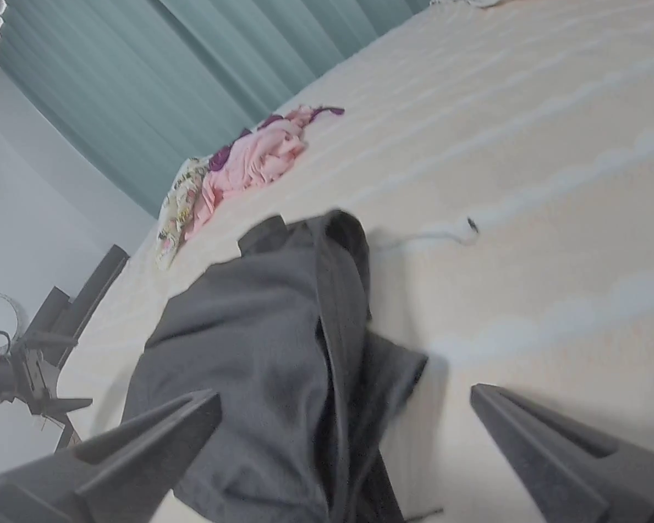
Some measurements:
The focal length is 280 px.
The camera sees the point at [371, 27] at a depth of 46.3 in.
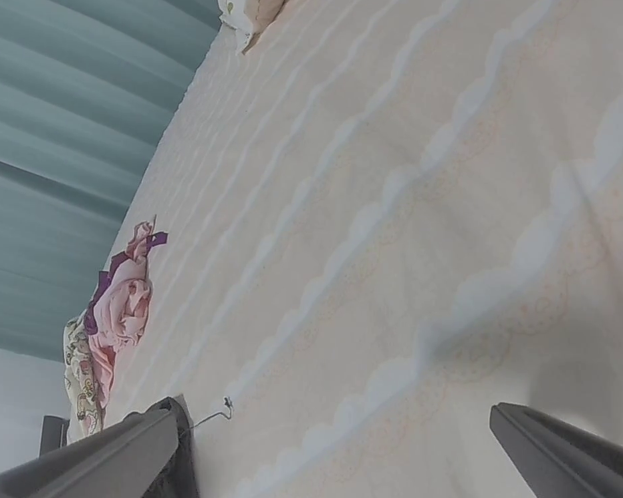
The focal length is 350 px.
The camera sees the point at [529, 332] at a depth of 4.1 in.
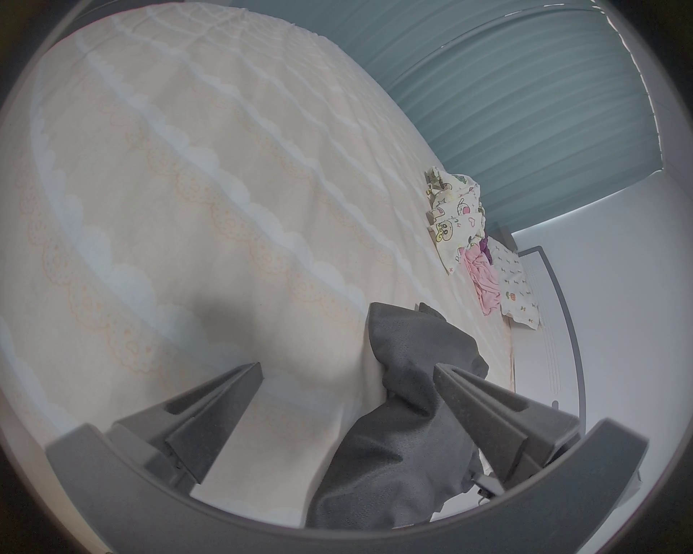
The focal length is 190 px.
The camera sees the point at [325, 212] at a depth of 5.7 in.
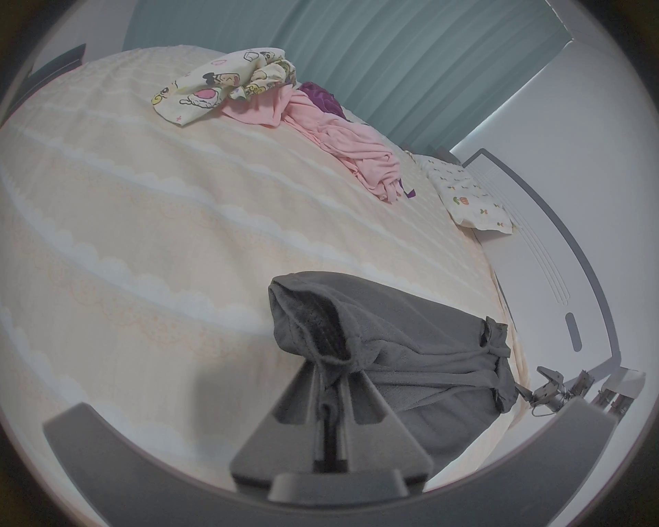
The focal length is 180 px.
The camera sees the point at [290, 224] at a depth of 6.2 in.
